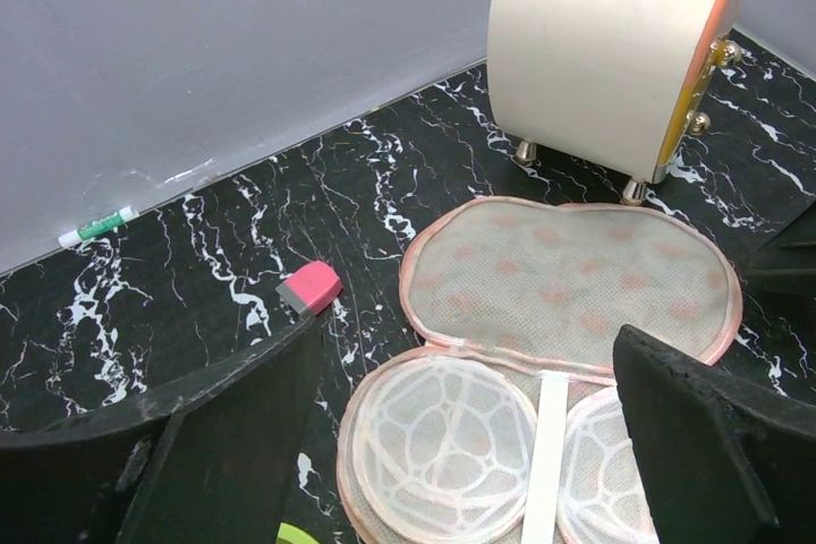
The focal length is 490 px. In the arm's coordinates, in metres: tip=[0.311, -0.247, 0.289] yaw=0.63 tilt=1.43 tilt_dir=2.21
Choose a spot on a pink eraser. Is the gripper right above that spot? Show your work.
Pink eraser: at (308, 289)
Spot straight below the gripper: (483, 483)
Error right in the image ≈ -0.164 m
Error up in the image ≈ 0.168 m
Image right, in the arm's axes = (cos(yaw), sin(yaw)) = (cos(0.63), sin(0.63)) = (0.808, 0.589)
Image up, in the arm's axes = (-sin(yaw), cos(yaw)) = (-0.589, 0.808)
Move = error right × image right + error up × image up = -0.164 × (0.808, 0.589) + 0.168 × (-0.589, 0.808) = (-0.231, 0.039) m
Goal = tip + move = (0.311, -0.247) + (-0.231, 0.039) = (0.080, -0.208) m
Length of the move = √((-0.231)² + 0.039²) = 0.234 m
Lined up (within 0.02 m)? 0.234 ≥ 0.02, so no
